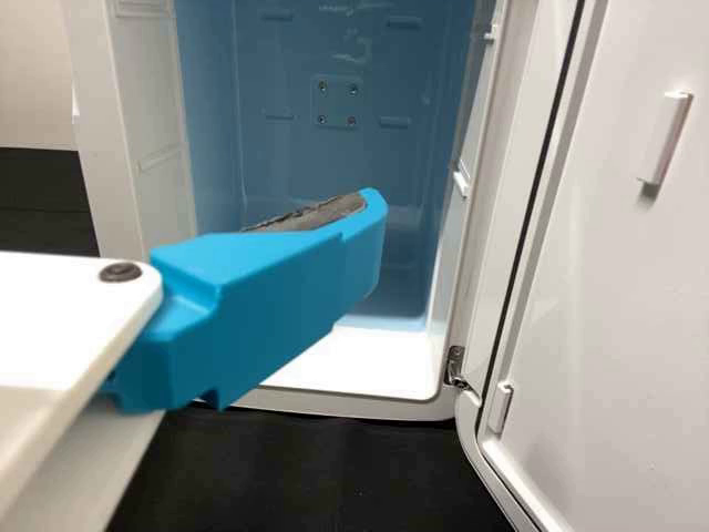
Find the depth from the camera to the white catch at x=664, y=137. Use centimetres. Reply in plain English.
The estimated depth of the white catch at x=664, y=137 from the camera is 18.5 cm.
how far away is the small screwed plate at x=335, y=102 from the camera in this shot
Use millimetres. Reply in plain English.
Along the camera's viewing axis, the small screwed plate at x=335, y=102 is 460 mm out.
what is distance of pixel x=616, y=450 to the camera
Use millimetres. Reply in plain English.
Pixel x=616, y=450 appears at a camera distance of 223 mm.
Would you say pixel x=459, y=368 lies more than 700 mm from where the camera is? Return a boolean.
False
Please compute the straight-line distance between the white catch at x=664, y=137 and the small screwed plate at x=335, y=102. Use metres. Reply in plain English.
A string stretched from the white catch at x=664, y=137 to the small screwed plate at x=335, y=102 would measure 0.324 m.
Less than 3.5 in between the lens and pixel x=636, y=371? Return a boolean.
False
